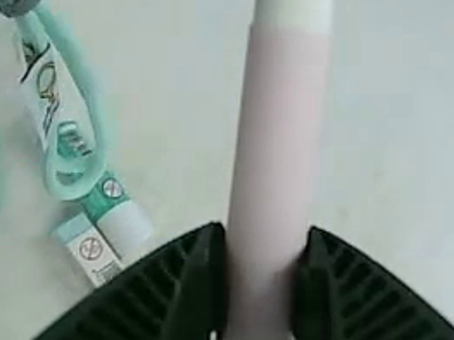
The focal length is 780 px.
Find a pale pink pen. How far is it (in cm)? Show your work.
Location: (278, 156)
Endpoints: (227, 223), (307, 231)
Size in the image = sqrt((307 - 227)**2 + (231 - 223)**2) = 80 px
True size ~ 1.3 cm
Depth = focal length * true size / size in the image = 780 * 1.3 / 80 = 12.7 cm
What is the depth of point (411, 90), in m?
0.438
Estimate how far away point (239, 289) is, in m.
0.127
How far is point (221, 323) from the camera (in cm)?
12.7
